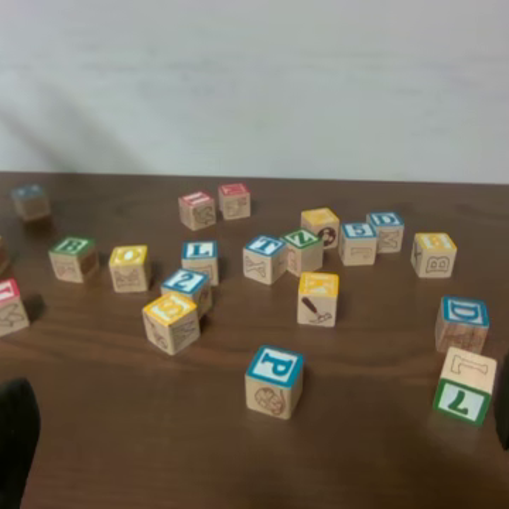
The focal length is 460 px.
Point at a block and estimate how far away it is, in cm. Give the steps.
Location: (273, 379)
Edges: (265, 413), (282, 350)
Span in the image = √((282 - 265)² + (413 - 350)²) = 65 px
Actual span ≈ 4.1 cm
Distance = focal length × actual span / span in the image = 460 × 4.1 / 65 = 29.0 cm
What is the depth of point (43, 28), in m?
0.55
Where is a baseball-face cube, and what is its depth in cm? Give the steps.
Location: (170, 313)
Edges: (147, 338), (196, 306)
Span in the image = √((196 - 147)² + (338 - 306)²) = 59 px
Actual span ≈ 4.5 cm
Distance = focal length × actual span / span in the image = 460 × 4.5 / 59 = 35.1 cm
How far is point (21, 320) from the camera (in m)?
0.36
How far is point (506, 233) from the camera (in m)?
0.49
